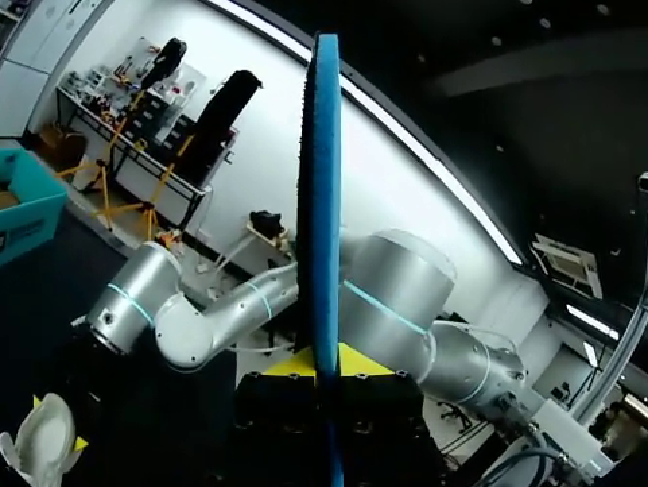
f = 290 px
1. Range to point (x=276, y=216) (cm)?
Estimated at 283 centimetres.
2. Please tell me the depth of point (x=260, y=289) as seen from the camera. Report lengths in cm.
It's roughly 58 centimetres from the lens.
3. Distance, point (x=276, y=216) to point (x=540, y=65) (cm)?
Close to 267 centimetres.
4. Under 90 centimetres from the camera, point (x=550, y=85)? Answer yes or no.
No.
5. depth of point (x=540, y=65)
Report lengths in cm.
Depth: 117 centimetres.
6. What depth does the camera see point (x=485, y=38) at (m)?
1.67 metres, roughly.
